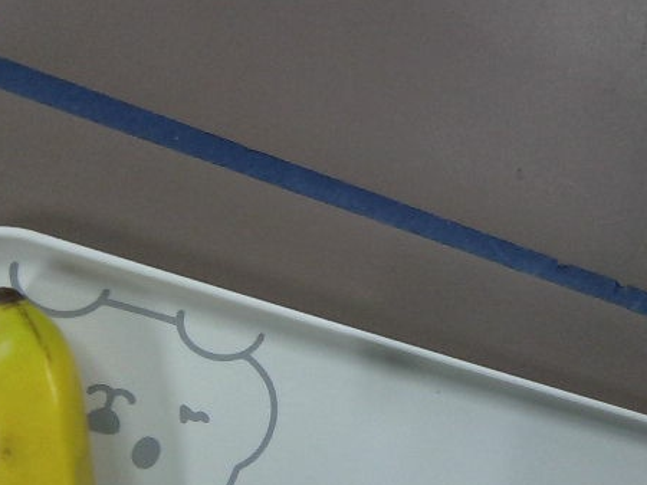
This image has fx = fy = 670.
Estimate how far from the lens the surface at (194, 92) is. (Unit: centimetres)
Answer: 23.6
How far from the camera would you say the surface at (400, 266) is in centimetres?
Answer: 25.4
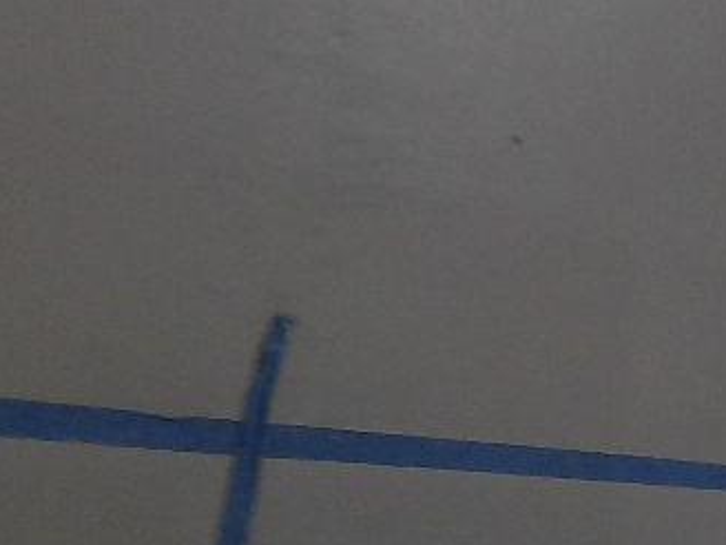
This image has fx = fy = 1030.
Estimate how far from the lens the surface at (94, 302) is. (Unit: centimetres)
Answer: 29.1
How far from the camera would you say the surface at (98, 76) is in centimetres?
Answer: 29.2
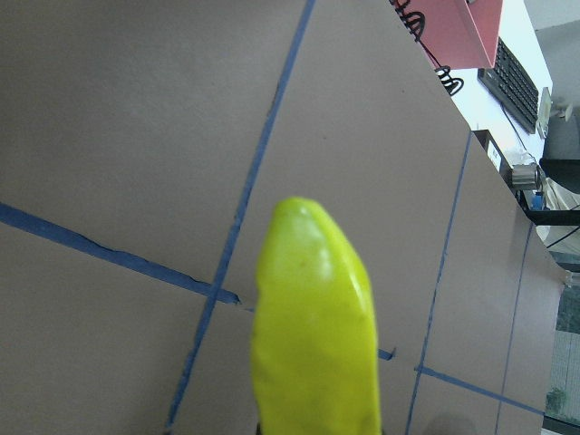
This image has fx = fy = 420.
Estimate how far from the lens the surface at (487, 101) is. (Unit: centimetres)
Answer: 102.2
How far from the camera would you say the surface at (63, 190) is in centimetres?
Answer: 26.0
